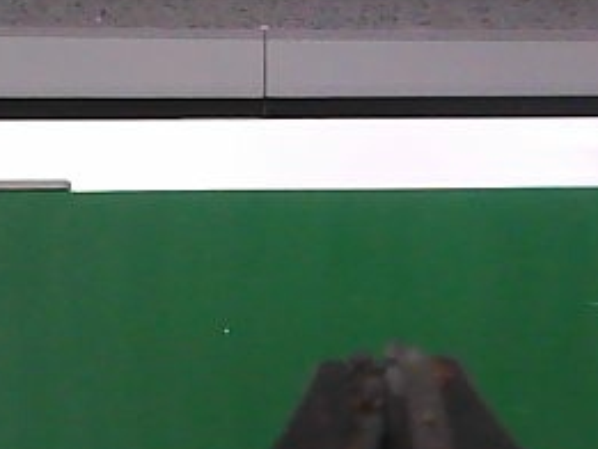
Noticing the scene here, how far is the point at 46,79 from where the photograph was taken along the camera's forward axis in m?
0.612

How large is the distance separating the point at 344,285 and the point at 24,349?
0.366ft

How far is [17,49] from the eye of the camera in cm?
60.0

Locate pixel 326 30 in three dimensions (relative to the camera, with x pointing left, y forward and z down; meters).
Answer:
(-0.014, 0.588, -0.102)

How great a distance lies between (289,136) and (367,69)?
0.189ft

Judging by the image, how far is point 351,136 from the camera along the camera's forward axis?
60.4 cm

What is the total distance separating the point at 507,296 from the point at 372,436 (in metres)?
0.308

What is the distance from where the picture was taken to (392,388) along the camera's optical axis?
0.111 m

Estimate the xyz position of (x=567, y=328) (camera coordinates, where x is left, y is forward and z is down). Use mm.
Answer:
(-94, 389, 36)

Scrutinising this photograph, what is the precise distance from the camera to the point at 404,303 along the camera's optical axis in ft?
1.309

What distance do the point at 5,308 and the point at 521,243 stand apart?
0.620ft

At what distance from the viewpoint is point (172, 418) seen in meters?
0.355

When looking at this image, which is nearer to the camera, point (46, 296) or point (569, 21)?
point (46, 296)

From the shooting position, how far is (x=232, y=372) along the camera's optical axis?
14.64 inches

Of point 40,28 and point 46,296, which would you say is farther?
point 40,28

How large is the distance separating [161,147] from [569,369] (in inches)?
11.32

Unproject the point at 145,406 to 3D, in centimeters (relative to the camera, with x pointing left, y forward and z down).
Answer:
(4.8, 35.9, 5.7)

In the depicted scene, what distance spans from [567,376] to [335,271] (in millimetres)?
93

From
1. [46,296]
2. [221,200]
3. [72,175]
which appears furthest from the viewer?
[72,175]

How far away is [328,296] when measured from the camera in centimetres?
40.2

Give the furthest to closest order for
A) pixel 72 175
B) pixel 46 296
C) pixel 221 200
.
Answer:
1. pixel 72 175
2. pixel 221 200
3. pixel 46 296

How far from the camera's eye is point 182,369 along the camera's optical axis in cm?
37.3
